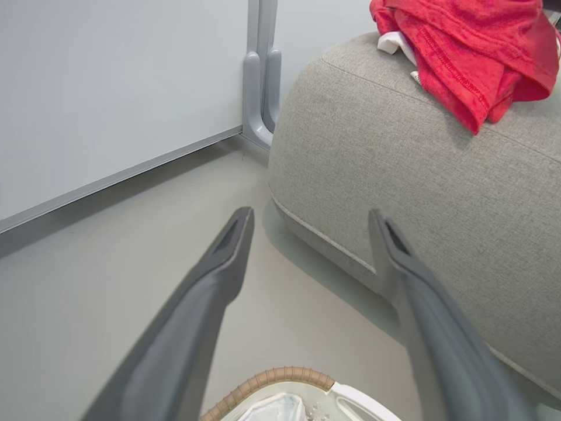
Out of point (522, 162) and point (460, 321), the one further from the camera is point (522, 162).
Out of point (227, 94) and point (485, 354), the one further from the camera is point (227, 94).
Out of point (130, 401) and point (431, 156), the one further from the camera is point (431, 156).
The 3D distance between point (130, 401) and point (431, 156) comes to 29 centimetres.
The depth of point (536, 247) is 23 centimetres.
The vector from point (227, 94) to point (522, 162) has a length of 52 centimetres.
